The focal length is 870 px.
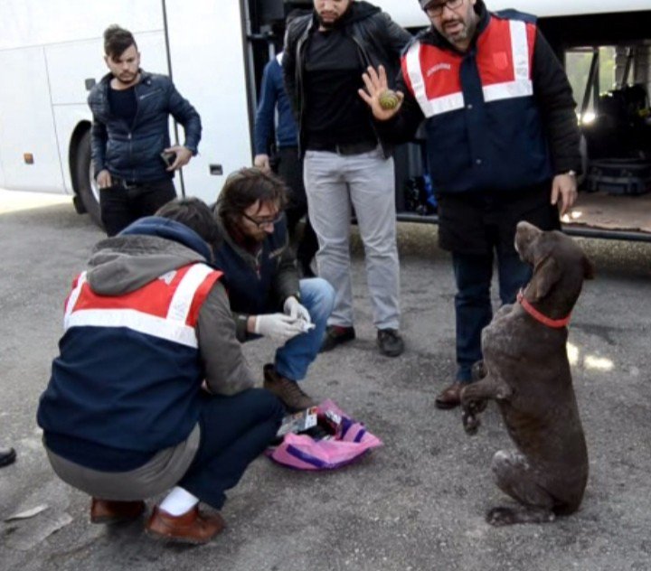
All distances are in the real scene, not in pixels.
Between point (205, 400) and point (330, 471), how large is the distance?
707 millimetres

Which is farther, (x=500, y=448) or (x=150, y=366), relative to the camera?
(x=500, y=448)

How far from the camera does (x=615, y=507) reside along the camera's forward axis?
9.61 feet

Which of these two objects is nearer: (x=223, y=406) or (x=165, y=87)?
(x=223, y=406)

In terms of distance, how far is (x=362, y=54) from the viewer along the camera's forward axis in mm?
4152

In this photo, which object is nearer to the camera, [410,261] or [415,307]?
[415,307]

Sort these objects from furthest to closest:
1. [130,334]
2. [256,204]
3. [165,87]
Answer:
[165,87] > [256,204] > [130,334]

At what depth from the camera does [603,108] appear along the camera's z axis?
7598 millimetres

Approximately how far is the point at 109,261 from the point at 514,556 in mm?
1510

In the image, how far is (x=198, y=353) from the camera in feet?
8.71

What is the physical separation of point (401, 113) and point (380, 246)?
0.95 metres

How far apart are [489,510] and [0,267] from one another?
546 centimetres

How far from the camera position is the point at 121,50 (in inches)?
191

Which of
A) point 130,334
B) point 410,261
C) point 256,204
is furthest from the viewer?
point 410,261

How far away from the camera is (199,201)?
9.57ft

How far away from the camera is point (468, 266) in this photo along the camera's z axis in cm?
367

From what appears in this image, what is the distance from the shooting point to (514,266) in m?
3.55

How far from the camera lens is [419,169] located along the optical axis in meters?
6.43

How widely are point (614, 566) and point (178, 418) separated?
1376 millimetres

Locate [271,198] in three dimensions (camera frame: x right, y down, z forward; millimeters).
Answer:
(-200, -324, 3240)

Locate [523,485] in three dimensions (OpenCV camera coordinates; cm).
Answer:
(63, 64, 279)

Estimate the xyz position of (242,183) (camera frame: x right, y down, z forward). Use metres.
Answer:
(-0.31, -0.38, 3.24)

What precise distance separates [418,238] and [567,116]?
3.98 m
